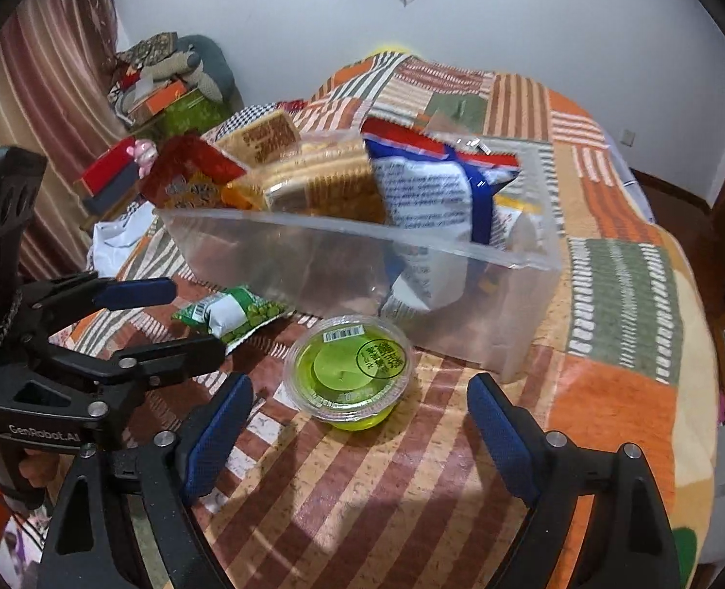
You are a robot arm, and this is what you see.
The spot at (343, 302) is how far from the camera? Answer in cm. 15.9 centimetres
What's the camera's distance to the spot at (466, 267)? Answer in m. 0.103 metres
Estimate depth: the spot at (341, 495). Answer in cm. 11.1 centimetres
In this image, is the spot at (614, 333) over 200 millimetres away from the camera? no
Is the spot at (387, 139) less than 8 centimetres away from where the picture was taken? no
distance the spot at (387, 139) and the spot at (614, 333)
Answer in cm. 16.5 centimetres
